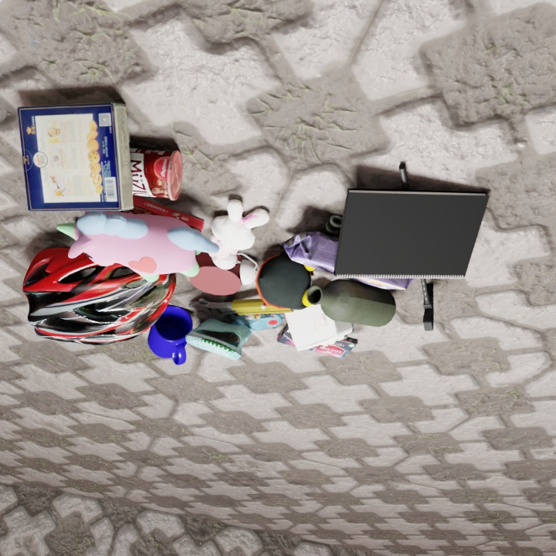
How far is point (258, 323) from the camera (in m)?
1.393
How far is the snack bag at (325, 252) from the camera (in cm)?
113.3
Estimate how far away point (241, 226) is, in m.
1.123
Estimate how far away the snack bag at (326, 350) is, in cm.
145.6
